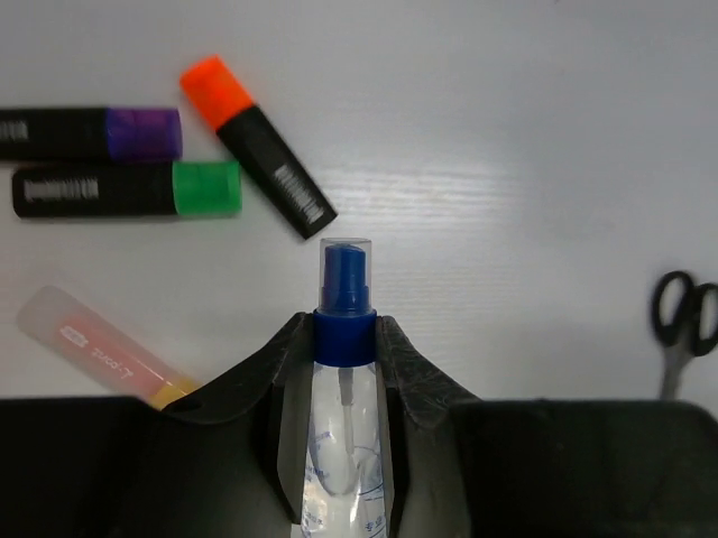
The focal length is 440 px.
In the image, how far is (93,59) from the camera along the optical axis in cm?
22.4

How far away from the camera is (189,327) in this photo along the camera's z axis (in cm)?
22.6

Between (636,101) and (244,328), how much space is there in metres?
0.30

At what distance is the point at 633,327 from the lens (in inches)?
11.24

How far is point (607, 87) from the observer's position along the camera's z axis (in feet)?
0.96

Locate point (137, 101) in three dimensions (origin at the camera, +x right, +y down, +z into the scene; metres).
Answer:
(-0.117, -0.091, 0.227)

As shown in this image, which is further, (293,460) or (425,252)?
(425,252)

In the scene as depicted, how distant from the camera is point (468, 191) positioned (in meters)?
0.27

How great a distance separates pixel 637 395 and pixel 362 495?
223 mm

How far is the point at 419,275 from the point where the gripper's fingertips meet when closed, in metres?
0.11

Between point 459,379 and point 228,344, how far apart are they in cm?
13.2

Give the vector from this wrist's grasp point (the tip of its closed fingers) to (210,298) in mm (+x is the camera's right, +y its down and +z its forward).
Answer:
(-74, -4, 80)

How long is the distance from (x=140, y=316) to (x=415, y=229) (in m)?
0.15

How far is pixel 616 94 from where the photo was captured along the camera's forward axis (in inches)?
11.56

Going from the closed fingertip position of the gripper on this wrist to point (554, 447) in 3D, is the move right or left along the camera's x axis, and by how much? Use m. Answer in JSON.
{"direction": "right", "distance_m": 0.020}

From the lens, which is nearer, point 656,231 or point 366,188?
point 366,188

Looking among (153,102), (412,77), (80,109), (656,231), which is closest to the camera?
(80,109)

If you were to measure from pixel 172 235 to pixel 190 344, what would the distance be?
5.7cm

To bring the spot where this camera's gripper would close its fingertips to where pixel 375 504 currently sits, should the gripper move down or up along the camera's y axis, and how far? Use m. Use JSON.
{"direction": "down", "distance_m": 0.064}

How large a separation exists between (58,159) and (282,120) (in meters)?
0.11

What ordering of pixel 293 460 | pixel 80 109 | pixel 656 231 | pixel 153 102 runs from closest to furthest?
pixel 293 460
pixel 80 109
pixel 153 102
pixel 656 231

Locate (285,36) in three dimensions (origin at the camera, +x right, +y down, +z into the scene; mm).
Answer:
(-43, -135, 247)

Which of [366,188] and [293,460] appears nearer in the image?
[293,460]

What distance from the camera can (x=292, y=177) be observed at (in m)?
0.23

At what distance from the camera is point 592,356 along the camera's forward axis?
278mm

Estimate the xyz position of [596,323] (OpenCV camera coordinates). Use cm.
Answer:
(15.0, 3.1, 28.0)

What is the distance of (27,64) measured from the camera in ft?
0.71
